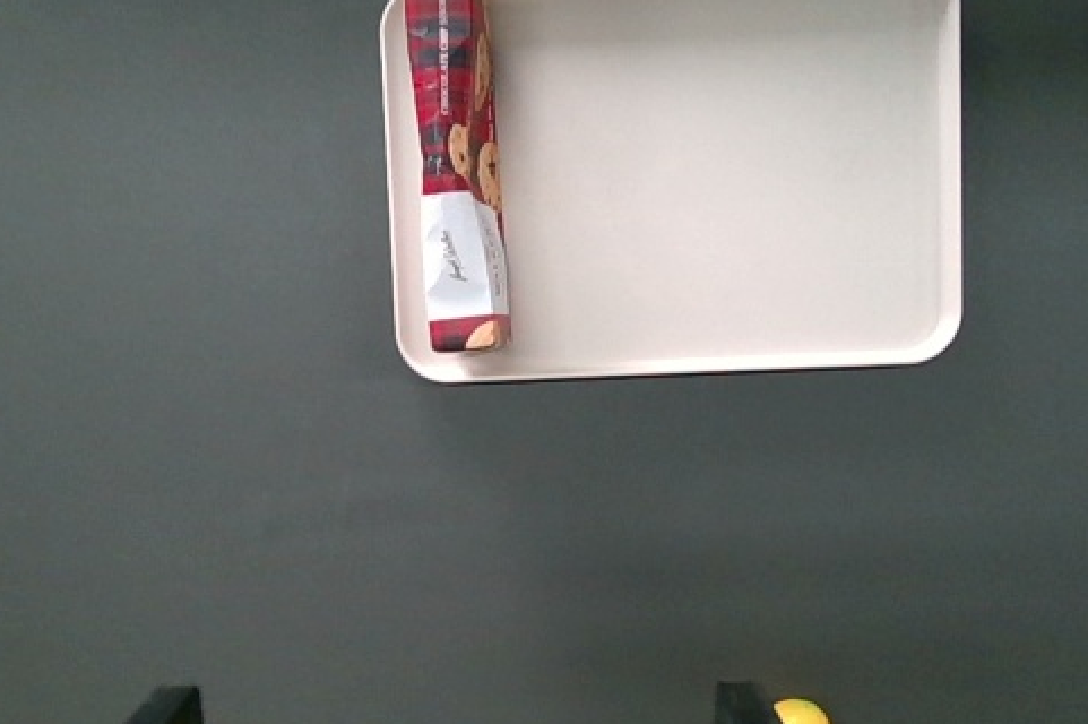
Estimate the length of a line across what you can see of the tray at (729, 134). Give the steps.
Actual size ≈ 36.4 cm
Edges: (388, 180), (960, 156)
Size in the image = sqrt((960 - 388)^2 + (180 - 156)^2) = 573 px
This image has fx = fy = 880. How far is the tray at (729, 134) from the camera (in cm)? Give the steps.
Depth = focal length * actual size / size in the image = 880 * 36.4 / 573 = 55.9 cm
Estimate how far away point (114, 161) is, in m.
0.58
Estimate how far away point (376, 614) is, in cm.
57.9
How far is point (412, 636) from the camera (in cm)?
57.9
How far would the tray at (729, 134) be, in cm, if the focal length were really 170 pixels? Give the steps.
Depth = focal length * actual size / size in the image = 170 * 36.4 / 573 = 10.8 cm
